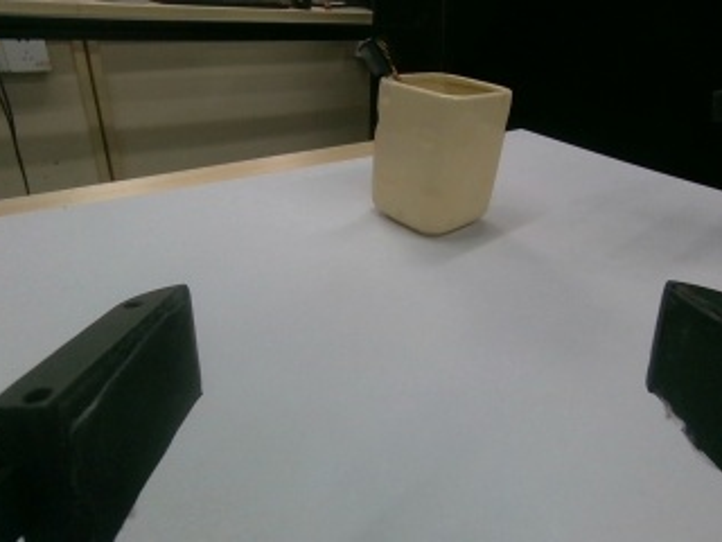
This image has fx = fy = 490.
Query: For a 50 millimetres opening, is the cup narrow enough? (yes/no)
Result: No
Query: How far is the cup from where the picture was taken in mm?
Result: 348 millimetres
